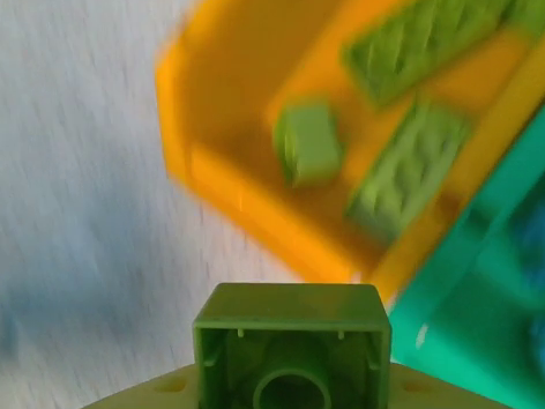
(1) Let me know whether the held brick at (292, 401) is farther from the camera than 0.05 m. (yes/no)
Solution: Yes.
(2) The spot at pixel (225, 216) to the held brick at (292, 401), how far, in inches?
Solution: 5.1 in.
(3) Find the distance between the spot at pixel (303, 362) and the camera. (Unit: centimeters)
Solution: 7.6 cm.
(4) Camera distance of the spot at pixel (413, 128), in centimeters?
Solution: 20.4 cm.
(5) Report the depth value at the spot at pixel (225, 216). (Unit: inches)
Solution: 8.1 in.
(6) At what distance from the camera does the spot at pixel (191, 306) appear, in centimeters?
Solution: 24.1 cm.
